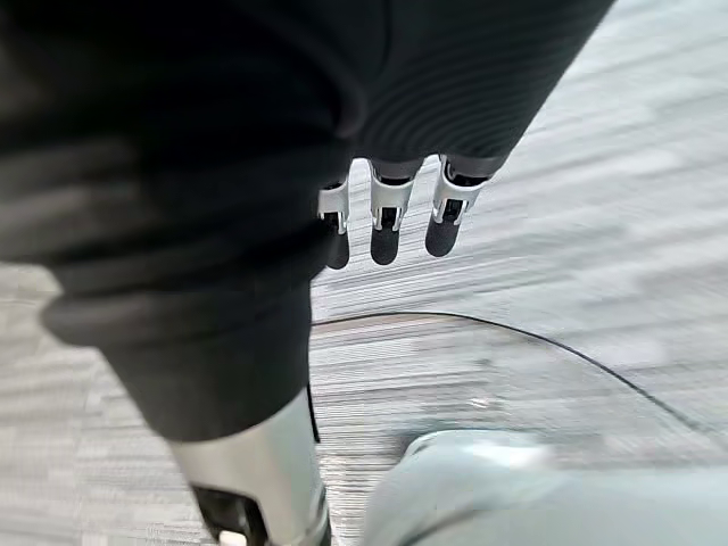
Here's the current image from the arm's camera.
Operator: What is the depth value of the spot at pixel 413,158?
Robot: 86mm.
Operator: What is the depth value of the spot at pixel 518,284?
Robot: 548mm.
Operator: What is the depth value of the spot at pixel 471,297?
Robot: 568mm.
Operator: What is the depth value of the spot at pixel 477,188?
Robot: 136mm.
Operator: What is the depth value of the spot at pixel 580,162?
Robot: 580mm.
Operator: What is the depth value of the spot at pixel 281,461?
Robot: 69mm.
